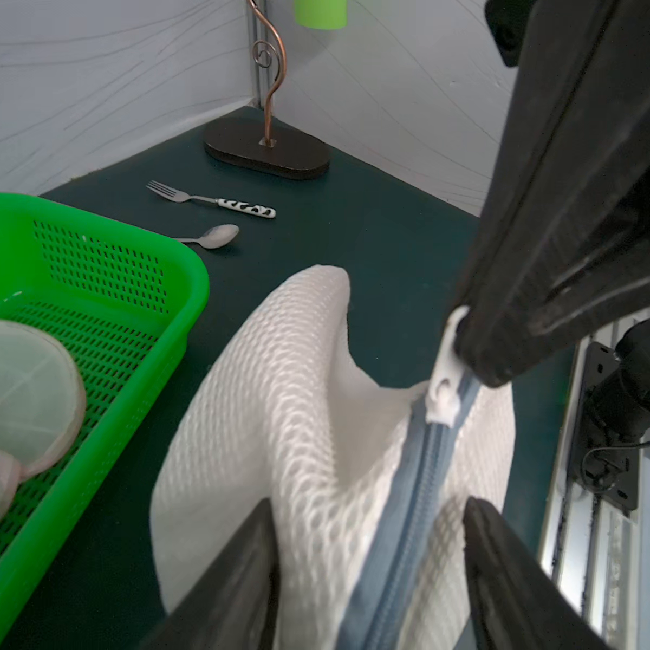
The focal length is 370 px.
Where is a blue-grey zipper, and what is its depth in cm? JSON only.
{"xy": [418, 478], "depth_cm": 7.8}
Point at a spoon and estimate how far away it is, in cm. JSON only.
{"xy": [216, 236], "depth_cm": 48.0}
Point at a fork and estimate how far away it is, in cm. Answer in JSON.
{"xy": [209, 199], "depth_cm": 53.4}
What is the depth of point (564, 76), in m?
0.063
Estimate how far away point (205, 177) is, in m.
0.573
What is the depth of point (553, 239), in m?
0.061
